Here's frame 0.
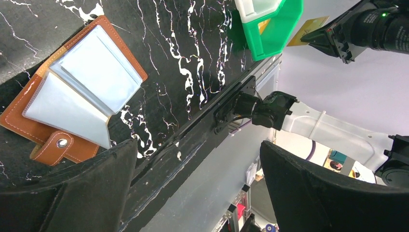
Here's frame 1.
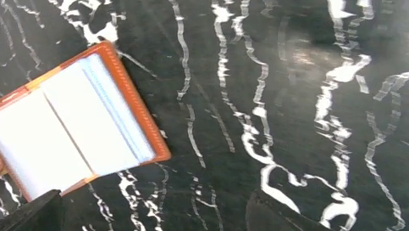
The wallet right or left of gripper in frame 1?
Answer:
left
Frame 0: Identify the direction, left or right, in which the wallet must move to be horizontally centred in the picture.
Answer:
right
